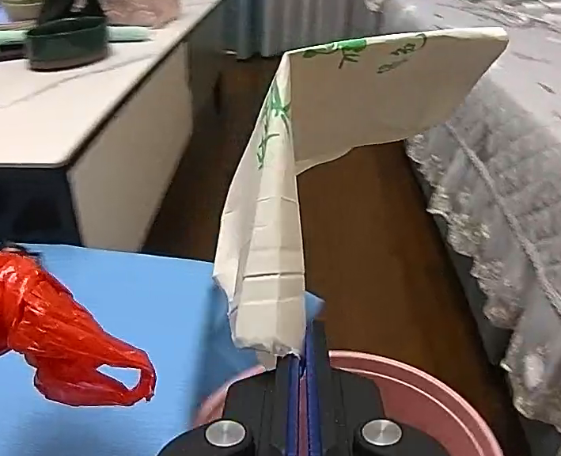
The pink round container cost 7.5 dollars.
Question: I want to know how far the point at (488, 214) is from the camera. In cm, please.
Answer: 66.7

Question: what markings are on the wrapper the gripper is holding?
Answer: green printed marks

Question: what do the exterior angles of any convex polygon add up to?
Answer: They add up to 360 degrees, taking one at each vertex.

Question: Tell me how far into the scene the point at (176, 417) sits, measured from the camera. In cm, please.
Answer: 31.5

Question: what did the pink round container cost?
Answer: It cost 7.5 dollars.

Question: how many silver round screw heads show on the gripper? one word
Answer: Two

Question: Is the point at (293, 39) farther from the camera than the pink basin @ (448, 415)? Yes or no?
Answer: yes

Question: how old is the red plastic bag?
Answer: can't tell from the photo

